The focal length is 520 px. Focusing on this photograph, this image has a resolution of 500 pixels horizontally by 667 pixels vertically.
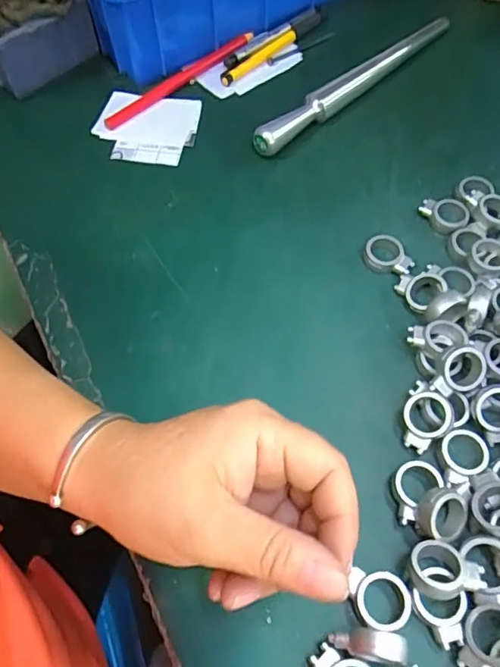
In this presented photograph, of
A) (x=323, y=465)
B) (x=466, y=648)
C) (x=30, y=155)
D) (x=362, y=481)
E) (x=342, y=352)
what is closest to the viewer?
(x=323, y=465)

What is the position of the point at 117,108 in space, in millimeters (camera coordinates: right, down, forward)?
(-110, -186, 430)

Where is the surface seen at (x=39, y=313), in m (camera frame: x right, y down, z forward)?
(-0.137, -0.013, 0.339)

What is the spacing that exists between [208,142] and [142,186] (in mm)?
71

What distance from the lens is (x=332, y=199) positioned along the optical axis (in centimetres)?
38.4

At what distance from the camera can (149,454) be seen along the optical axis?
202 millimetres

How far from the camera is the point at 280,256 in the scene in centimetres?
36.3

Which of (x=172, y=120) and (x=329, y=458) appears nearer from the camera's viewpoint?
(x=329, y=458)

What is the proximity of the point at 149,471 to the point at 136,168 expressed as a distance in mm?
282

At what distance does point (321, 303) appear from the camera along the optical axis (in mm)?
347

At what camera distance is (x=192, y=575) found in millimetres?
263

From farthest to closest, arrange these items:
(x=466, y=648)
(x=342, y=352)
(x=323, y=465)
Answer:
(x=342, y=352) > (x=466, y=648) > (x=323, y=465)

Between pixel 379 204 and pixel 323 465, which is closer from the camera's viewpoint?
pixel 323 465

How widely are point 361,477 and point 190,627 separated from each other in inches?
4.58

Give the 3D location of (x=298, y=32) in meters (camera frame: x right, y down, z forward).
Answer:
(0.044, -0.276, 0.478)

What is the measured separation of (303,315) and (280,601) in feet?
0.553

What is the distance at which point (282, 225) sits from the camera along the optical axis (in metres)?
0.377

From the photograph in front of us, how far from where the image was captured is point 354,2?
0.489 metres

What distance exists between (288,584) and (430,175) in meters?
0.324

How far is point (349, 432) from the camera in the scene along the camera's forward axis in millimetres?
302

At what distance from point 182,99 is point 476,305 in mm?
293

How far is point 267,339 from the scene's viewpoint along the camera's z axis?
1.089 ft

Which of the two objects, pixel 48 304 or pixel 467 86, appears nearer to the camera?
pixel 48 304
